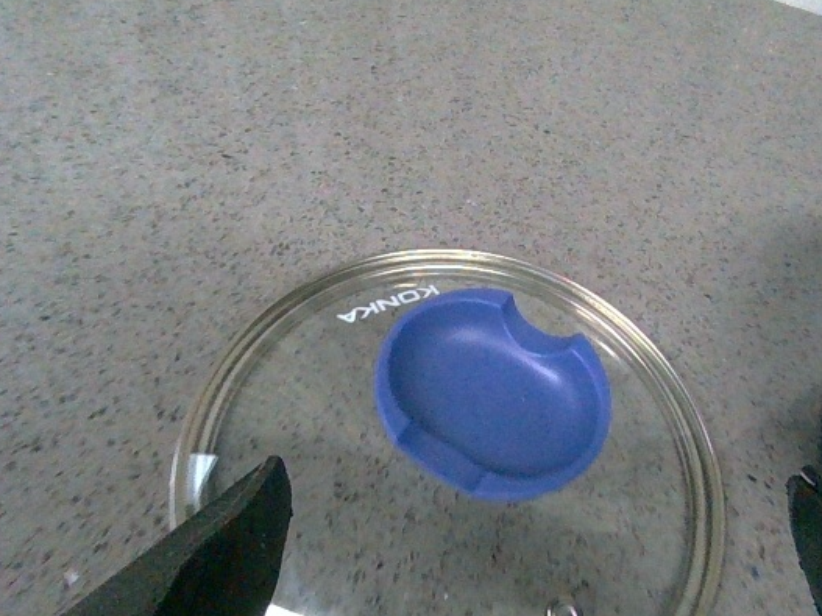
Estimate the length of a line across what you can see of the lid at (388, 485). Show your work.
True size ≈ 16.8 cm
Opposite edges: (170, 485), (719, 485)
Size in the image = 719 - 170 = 549 px
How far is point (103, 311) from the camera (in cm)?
20.9
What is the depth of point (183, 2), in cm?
32.3
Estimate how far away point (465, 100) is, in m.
0.313
